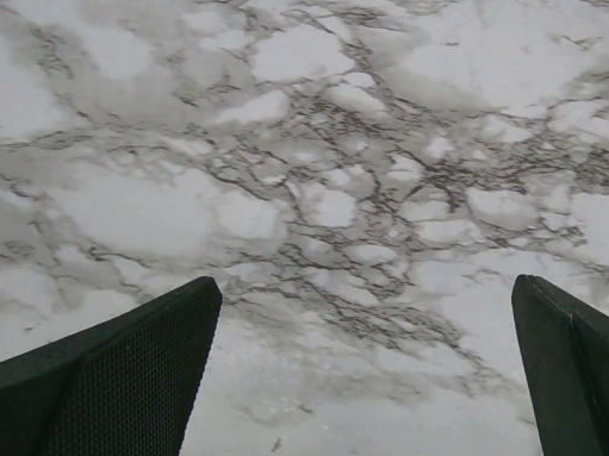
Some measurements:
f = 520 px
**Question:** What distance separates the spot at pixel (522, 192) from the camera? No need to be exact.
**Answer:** about 270 millimetres

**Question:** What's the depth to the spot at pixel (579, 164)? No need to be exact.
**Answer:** about 274 millimetres

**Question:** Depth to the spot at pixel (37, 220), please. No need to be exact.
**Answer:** about 280 millimetres

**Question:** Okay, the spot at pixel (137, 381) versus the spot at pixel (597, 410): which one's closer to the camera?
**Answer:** the spot at pixel (597, 410)

